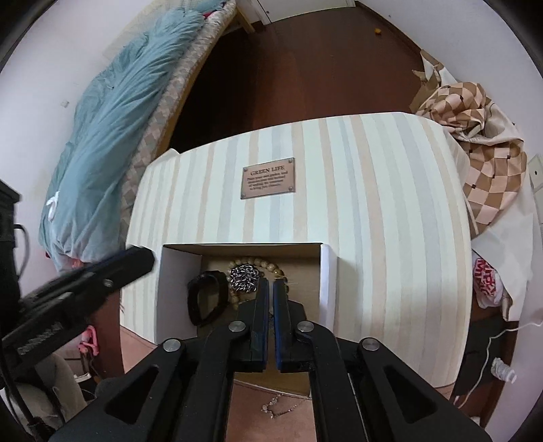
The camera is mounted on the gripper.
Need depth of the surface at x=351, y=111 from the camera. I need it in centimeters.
about 73.0 cm

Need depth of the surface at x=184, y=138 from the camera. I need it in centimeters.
about 111.5 cm

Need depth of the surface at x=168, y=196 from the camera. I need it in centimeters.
about 34.0 cm

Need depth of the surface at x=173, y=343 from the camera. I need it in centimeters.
about 6.4 cm

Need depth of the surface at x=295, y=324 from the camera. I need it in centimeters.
about 8.1 cm

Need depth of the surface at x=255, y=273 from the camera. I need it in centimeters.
about 22.9 cm

